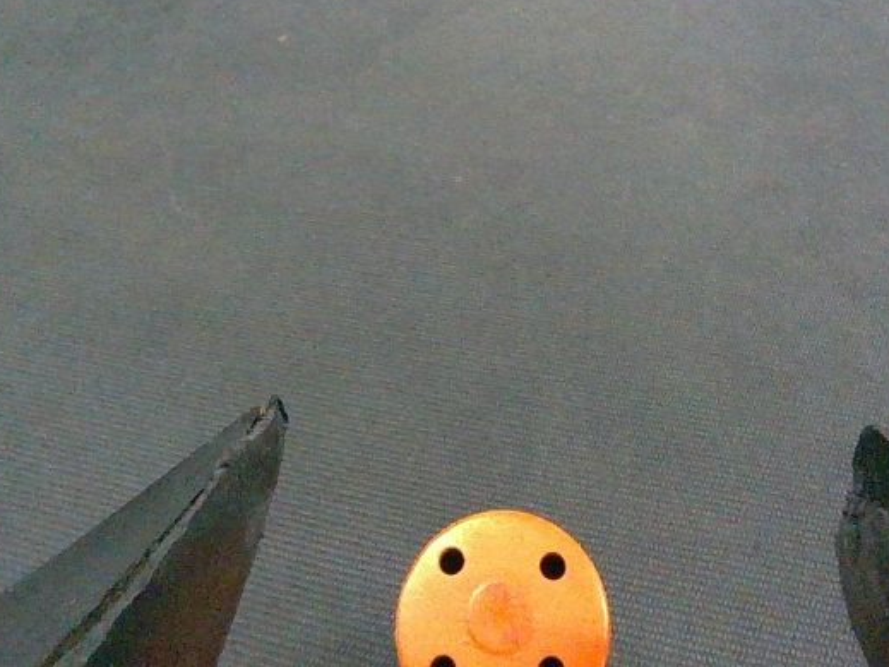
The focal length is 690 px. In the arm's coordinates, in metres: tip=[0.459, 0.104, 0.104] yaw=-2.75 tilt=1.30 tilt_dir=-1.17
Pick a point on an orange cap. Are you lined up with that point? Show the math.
Orange cap: at (501, 590)
Where the gripper would land, going straight down: (537, 579)
Gap right in the picture: about -0.008 m
Gap up in the picture: about -0.002 m
Picture right, in the arm's axes = (cos(yaw), sin(yaw)) = (cos(-2.75), sin(-2.75)) = (-0.924, -0.382)
Picture up, in the arm's axes = (-sin(yaw), cos(yaw)) = (0.382, -0.924)
Move = gap right * picture right + gap up * picture up = -0.008 * (-0.924, -0.382) + (-0.002) * (0.382, -0.924) = (0.007, 0.005) m
Goal = tip + move = (0.459, 0.104) + (0.007, 0.005) = (0.466, 0.109) m
Length of the move = sqrt(0.007^2 + 0.005^2) = 0.009 m
Lined up (within 0.02 m)? 0.009 < 0.02, so yes
